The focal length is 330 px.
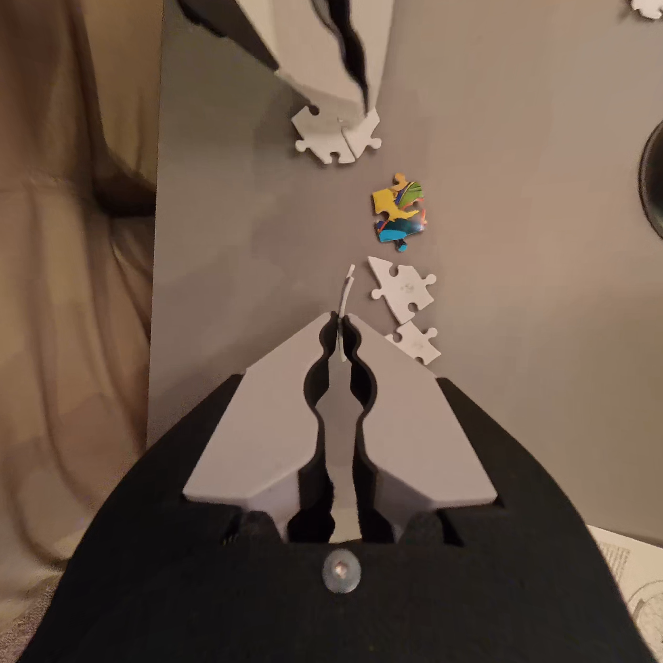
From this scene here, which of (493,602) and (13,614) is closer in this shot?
(493,602)

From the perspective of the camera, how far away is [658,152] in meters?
0.190

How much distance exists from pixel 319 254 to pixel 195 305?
0.071 metres

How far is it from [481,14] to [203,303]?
0.222 m

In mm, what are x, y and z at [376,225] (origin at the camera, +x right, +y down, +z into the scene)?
(25, -58, 181)

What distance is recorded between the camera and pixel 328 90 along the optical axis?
0.485ft

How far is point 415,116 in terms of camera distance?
184mm

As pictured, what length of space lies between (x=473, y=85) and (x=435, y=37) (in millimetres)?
33

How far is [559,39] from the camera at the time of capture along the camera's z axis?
19.2 centimetres

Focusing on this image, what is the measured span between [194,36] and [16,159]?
110 mm

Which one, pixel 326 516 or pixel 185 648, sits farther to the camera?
pixel 326 516

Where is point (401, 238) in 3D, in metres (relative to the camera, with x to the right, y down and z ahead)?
(0.038, -0.050, 0.179)

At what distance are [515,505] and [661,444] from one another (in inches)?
8.61

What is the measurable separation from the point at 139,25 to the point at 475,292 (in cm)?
26.5

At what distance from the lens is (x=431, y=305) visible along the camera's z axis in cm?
18.3

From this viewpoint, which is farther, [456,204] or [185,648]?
[456,204]

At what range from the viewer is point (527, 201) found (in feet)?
0.619

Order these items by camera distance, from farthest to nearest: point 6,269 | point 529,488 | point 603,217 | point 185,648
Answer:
point 603,217, point 6,269, point 529,488, point 185,648

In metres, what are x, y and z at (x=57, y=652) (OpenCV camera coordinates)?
(-0.037, 0.044, 0.043)

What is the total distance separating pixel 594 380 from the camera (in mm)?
190

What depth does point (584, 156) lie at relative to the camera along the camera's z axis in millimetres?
192

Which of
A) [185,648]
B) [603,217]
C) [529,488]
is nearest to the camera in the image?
[185,648]

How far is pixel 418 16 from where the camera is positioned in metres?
0.185
